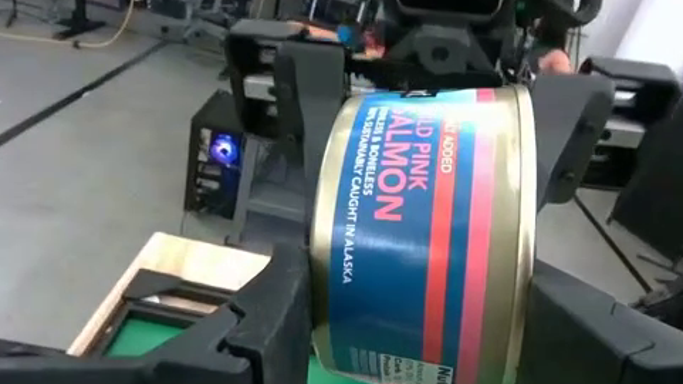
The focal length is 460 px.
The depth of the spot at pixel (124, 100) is 3.2 m.
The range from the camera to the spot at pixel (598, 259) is 2.8 m.
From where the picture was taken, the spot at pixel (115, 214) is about 2.1 m away.
